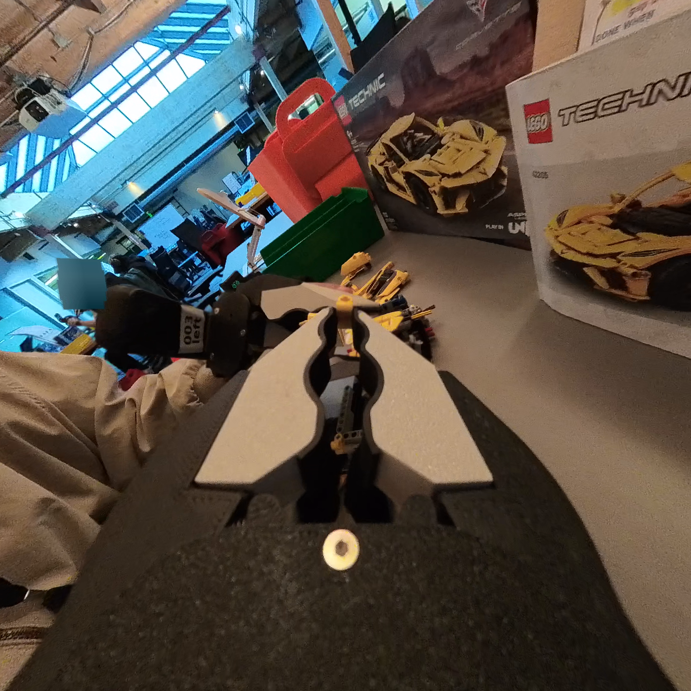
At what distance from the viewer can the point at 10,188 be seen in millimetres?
4686

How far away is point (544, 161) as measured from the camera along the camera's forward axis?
211 mm

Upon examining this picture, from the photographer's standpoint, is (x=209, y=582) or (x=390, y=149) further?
(x=390, y=149)

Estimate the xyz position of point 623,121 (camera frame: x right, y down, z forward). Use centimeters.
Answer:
(15.0, -12.1, 16.0)

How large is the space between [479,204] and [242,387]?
0.428 m

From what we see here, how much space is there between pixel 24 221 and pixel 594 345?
759.1 centimetres

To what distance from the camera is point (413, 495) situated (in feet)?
0.197

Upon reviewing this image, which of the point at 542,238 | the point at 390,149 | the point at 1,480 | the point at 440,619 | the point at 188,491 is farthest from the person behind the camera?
the point at 390,149

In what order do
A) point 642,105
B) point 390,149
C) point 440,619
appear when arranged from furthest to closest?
point 390,149
point 642,105
point 440,619

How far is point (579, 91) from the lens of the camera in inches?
6.64

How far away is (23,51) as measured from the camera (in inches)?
127.83

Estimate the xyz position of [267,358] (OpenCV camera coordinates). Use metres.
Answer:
(-0.026, 0.004, 0.101)

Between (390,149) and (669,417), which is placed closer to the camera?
(669,417)

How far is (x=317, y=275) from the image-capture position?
66.5cm

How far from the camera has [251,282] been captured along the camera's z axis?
0.251 metres

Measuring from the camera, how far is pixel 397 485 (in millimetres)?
68

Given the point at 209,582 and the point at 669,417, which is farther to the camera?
the point at 669,417

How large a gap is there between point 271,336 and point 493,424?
204 mm

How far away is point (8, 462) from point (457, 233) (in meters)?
0.643

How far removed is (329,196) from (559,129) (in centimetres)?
65.6

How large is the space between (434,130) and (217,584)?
1.564 feet

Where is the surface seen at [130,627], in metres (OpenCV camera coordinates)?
(-0.030, 0.039, 0.042)

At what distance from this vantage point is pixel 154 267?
377.6 cm
